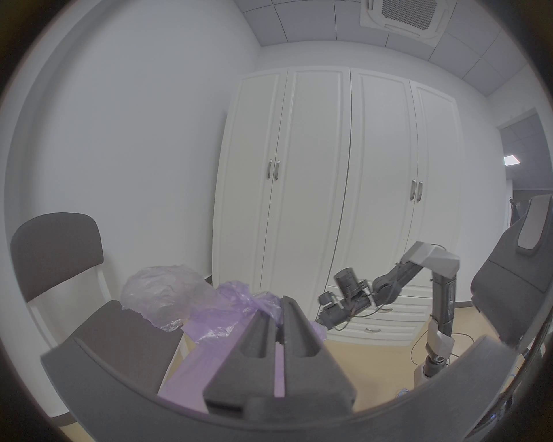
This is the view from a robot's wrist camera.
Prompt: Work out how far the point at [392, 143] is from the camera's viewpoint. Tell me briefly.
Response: Looks like 61 cm.

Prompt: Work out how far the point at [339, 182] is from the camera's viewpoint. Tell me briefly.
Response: Looks like 72 cm.

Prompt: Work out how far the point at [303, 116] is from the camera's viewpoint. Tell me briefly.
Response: Looks like 73 cm.

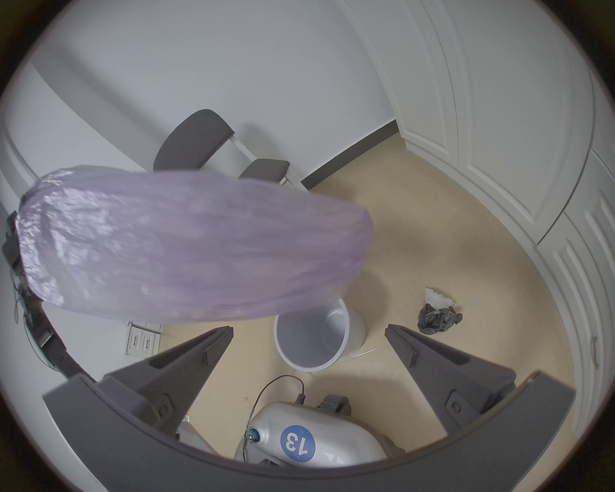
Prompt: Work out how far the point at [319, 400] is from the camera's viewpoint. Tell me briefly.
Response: Looks like 47 cm.

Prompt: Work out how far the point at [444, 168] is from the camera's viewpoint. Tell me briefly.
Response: Looks like 56 cm.

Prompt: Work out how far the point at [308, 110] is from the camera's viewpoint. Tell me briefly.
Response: Looks like 73 cm.

